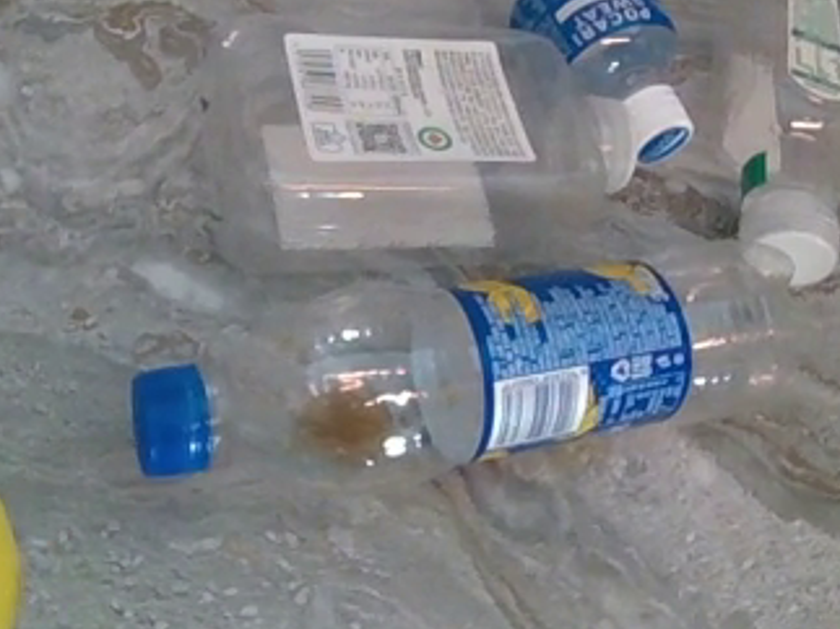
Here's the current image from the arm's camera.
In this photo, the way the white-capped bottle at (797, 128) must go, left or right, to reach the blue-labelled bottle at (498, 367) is left.
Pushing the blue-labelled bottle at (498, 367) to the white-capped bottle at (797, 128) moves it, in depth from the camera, farther
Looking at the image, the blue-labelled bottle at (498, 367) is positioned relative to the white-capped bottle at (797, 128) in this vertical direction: down.
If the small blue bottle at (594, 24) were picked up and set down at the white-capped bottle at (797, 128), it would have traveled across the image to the right.
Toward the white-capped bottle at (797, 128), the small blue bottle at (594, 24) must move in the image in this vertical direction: down.
